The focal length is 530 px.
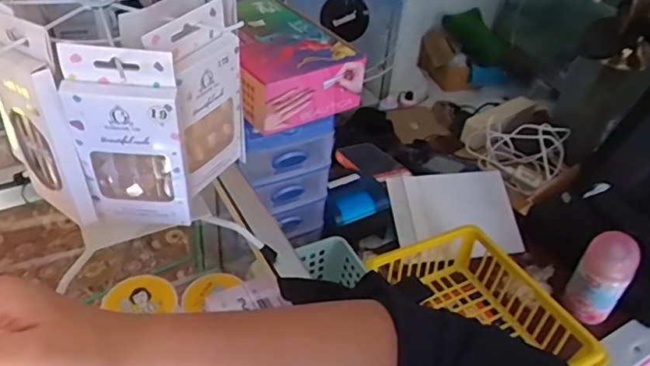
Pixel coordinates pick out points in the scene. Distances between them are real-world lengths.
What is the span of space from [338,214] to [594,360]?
0.370 meters

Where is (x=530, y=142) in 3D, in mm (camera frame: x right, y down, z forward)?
(361, -71, 943)

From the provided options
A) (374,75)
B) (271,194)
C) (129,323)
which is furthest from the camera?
(374,75)

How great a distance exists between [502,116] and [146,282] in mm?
748

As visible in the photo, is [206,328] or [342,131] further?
[342,131]

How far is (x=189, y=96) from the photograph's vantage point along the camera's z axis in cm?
35.4

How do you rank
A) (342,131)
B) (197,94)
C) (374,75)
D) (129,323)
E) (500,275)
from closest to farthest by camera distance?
(129,323)
(197,94)
(500,275)
(342,131)
(374,75)

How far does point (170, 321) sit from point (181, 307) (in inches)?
13.32

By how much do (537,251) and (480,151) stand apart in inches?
9.06

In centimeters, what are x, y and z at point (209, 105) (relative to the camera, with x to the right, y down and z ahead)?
(-8.2, -5.5, 37.9)

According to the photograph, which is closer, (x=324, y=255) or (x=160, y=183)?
(x=160, y=183)

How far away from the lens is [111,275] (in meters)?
1.710

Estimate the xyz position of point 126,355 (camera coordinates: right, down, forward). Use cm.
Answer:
(-10.5, 9.1, 27.9)

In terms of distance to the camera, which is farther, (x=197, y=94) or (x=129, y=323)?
(x=197, y=94)

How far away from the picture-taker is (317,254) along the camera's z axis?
0.741 meters

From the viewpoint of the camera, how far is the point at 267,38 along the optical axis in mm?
643

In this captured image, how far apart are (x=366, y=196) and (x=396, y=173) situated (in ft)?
0.284

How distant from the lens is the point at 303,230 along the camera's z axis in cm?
76.5

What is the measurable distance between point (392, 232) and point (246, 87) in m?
0.364

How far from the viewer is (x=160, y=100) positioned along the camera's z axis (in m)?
0.322

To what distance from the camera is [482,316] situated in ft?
2.476

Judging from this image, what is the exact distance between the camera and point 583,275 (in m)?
0.718

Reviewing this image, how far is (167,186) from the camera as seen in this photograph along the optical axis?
14.89 inches
